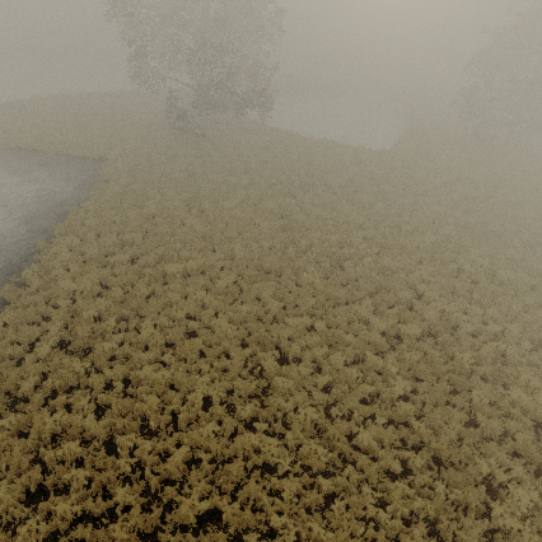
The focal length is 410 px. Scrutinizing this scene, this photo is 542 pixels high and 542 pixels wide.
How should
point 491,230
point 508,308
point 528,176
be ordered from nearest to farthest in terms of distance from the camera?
point 508,308
point 491,230
point 528,176

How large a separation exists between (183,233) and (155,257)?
2.94 meters

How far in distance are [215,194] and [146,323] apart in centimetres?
1252

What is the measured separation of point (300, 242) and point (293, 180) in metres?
9.54

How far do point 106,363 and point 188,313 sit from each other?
371 centimetres

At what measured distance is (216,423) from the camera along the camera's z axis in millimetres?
11537

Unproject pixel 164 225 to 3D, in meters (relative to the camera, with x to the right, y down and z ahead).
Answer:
(-5.34, -2.28, 19.72)

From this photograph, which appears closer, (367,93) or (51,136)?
(51,136)

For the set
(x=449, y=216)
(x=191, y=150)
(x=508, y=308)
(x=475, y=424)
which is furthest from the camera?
(x=191, y=150)

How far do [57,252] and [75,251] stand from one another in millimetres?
849

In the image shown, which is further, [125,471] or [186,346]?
[186,346]

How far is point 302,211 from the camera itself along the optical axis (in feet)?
78.1

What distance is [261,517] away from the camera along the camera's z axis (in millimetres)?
9330

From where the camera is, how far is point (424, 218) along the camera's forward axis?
24.7 meters

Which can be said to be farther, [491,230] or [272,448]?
[491,230]

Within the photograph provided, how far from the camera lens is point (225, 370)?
43.5 feet

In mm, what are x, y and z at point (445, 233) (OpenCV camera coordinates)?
(9516, -2150, 23428)

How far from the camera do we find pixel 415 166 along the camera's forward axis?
34396 mm

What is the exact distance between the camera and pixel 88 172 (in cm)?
2615

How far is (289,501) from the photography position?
10.00 metres

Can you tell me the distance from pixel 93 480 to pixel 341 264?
13682 millimetres
